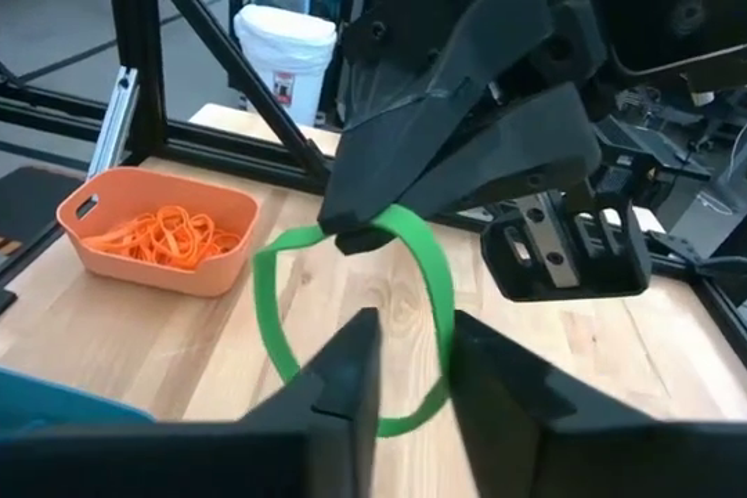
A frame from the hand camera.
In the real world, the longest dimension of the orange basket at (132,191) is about 159 mm.
